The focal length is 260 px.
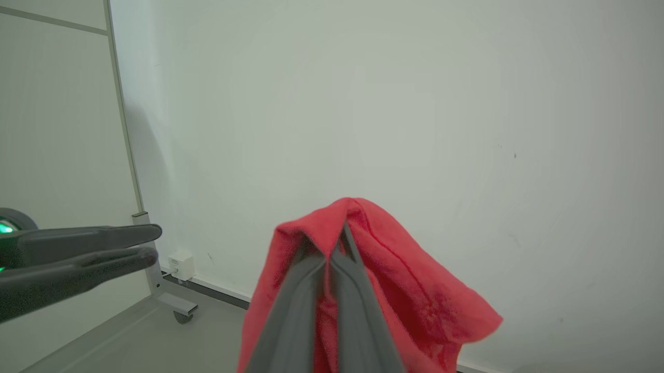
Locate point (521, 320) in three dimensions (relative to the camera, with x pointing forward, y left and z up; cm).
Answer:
(55.0, -43.3, -25.6)

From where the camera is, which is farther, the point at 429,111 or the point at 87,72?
the point at 87,72

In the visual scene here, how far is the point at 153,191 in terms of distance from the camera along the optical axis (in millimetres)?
977

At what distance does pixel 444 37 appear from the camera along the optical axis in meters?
0.468

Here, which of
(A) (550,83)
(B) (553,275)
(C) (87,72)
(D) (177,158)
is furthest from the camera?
(D) (177,158)

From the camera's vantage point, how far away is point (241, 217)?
819 millimetres

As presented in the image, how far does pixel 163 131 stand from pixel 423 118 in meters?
0.852

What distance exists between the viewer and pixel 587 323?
19.44 inches

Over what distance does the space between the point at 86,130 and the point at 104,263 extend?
0.776 meters

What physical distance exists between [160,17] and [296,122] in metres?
0.557

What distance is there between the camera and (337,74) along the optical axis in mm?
570

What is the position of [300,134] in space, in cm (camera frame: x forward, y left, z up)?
(65.1, 8.0, 19.0)

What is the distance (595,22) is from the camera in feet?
1.217

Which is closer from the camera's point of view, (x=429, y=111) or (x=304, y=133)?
(x=429, y=111)

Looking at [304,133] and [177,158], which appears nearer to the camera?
[304,133]

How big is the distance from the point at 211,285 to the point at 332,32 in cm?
93.3

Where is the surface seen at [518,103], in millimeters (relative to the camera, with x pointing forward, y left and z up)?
(449, -347, 194)

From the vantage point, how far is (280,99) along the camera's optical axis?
645mm

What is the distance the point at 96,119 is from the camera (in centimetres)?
66.7

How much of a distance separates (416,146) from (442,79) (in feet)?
0.453

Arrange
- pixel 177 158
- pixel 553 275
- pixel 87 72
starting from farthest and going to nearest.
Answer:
pixel 177 158 → pixel 87 72 → pixel 553 275

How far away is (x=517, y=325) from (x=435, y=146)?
452 mm

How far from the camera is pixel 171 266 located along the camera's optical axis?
981 mm
